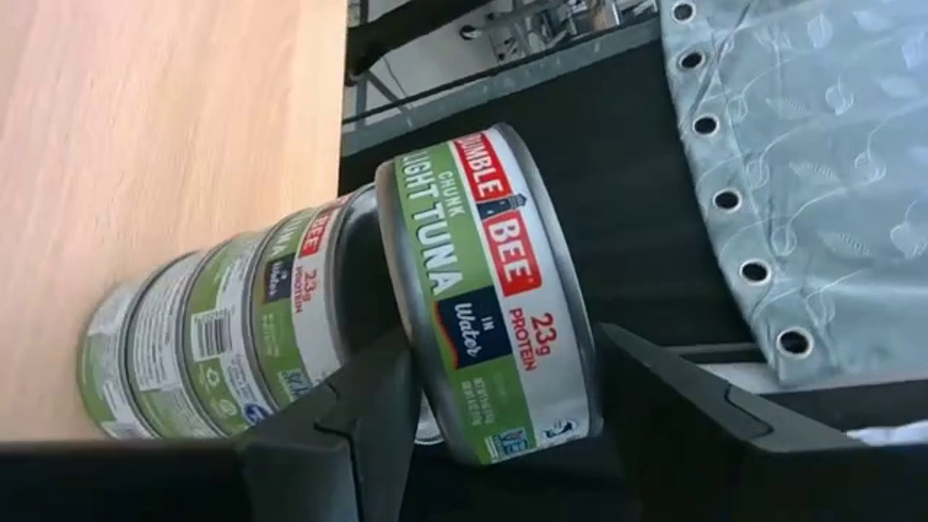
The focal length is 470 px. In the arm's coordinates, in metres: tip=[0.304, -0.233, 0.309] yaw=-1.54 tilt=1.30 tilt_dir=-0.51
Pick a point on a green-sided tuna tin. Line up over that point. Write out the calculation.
Green-sided tuna tin: pixel (486, 290)
Where the gripper would land: (101, 433)
Error right in the picture: about -0.024 m (measured in the arm's xy plane; from this camera angle, the point appears right of the landing spot)
Error up in the picture: about 0.000 m
Picture right, in the arm's axes = (cos(yaw), sin(yaw)) = (cos(-1.54), sin(-1.54)) = (0.031, -1.000)
Picture up, in the arm's axes = (-sin(yaw), cos(yaw)) = (1.000, 0.031)
Move = error right * picture right + error up * picture up = -0.024 * (0.031, -1.000) + 0.000 * (1.000, 0.031) = (-0.001, 0.024) m
Goal = tip + move = (0.304, -0.233) + (-0.001, 0.024) = (0.303, -0.209) m
Distance to move = sqrt((-0.001)^2 + 0.024^2) = 0.024 m
Lined up to begin with (within 0.02 m)? 0.024 >= 0.02, so no
